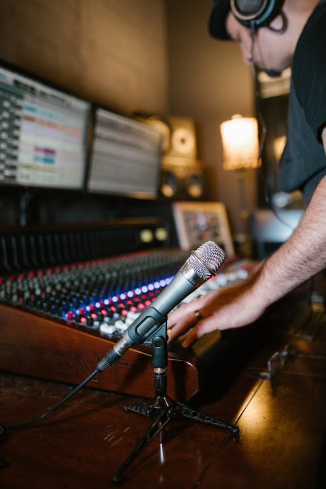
teleop here, will the microphone stand fit between the pads at 30 cm open?
Answer:
yep
Looking at this picture, how long is the microphone stand? Report lengths in centimetres.
Answer:
20.2 cm
Sanity check: how long is the microphone really? Report lengths in centimetres.
Answer:
20.4 cm
What's the depth of the microphone in this frame? Report lengths in centimetres.
Answer:
67.3 cm
